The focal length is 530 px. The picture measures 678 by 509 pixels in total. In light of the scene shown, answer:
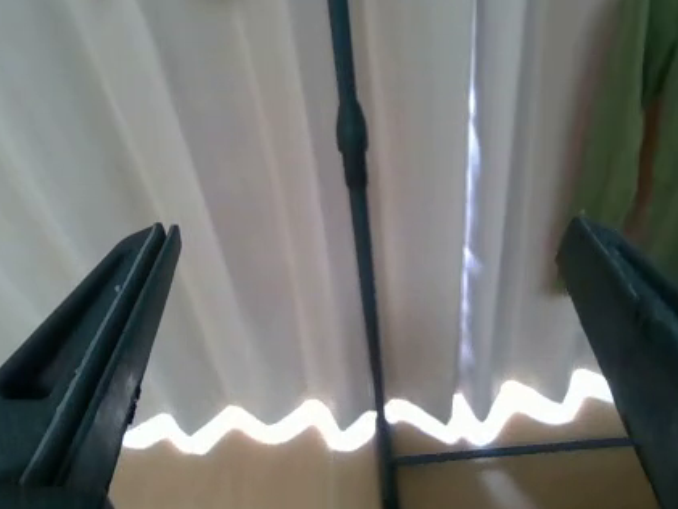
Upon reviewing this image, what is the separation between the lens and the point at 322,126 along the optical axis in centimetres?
75.1

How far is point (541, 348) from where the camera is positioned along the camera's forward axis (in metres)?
1.105

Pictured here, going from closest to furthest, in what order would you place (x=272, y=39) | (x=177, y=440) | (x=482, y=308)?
1. (x=272, y=39)
2. (x=482, y=308)
3. (x=177, y=440)

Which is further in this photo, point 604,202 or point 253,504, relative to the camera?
point 253,504

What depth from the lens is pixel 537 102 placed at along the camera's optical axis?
2.469ft

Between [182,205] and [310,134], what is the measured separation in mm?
239

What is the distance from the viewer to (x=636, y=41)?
2.056 feet

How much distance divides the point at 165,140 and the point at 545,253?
649 millimetres

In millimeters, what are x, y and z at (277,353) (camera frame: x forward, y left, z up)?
(1088, 126, -203)

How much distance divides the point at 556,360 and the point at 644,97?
620mm

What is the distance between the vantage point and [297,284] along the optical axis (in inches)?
38.21

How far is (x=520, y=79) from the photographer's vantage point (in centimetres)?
69.7

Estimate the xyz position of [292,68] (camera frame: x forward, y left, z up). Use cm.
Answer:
(68.4, 6.0, 23.9)

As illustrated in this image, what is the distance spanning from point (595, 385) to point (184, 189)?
972mm

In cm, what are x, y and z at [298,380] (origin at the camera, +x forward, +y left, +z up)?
(117.0, 8.9, -27.9)

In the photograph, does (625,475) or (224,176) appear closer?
(224,176)

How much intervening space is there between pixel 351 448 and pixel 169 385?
16.98 inches

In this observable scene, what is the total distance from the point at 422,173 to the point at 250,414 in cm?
74.5

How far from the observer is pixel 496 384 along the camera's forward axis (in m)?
1.146

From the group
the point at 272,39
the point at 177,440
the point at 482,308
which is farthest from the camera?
the point at 177,440

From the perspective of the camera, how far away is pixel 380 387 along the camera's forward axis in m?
0.852

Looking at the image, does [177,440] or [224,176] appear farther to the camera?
[177,440]

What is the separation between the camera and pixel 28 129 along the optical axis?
73.8 centimetres
